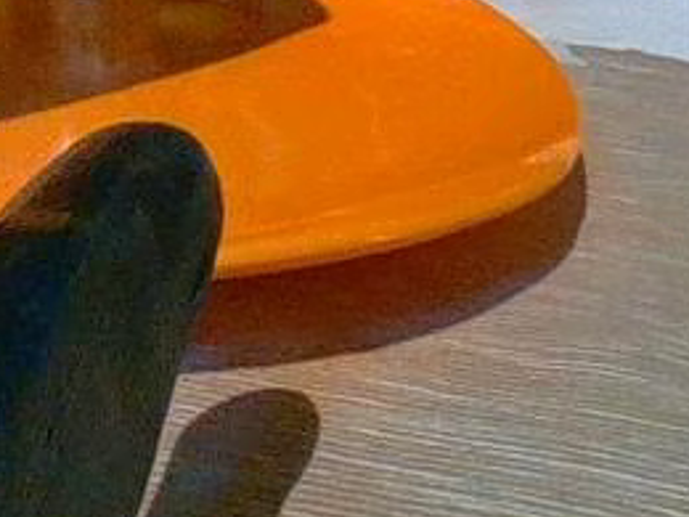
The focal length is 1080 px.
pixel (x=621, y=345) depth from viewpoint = 15.1 cm
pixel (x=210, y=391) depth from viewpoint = 14.0 cm
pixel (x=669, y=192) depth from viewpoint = 19.8 cm
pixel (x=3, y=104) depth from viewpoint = 19.9 cm
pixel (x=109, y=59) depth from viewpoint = 22.6 cm
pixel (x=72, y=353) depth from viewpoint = 7.2 cm
